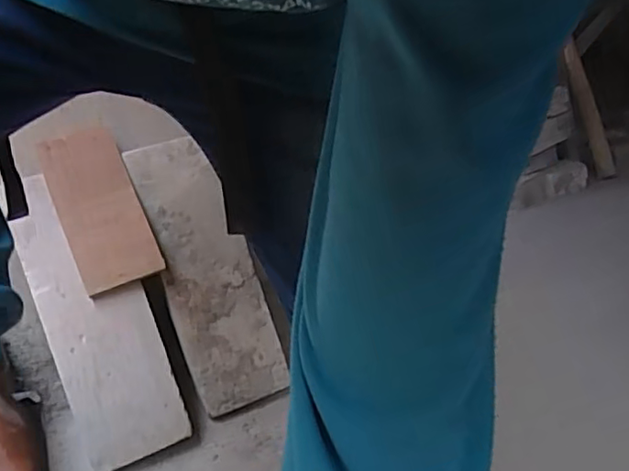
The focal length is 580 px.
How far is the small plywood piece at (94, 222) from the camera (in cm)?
118.0
